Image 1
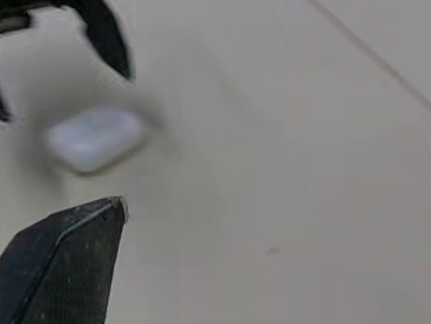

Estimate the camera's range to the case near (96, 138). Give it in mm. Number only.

376

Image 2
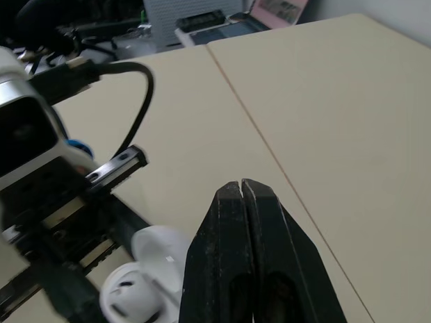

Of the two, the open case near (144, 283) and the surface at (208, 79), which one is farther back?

surface at (208, 79)

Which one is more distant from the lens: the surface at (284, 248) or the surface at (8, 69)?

surface at (8, 69)

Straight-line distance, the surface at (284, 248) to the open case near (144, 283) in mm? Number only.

67

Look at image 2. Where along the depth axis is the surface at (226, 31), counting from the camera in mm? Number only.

984

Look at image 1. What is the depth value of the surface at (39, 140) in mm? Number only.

384

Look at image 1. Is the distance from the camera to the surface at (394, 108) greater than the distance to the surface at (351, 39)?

No.

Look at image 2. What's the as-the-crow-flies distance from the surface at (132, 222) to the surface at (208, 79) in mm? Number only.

430

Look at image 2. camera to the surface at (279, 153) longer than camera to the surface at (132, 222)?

Yes.

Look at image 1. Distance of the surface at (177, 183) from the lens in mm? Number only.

335

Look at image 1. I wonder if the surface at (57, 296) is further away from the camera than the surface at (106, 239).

No.

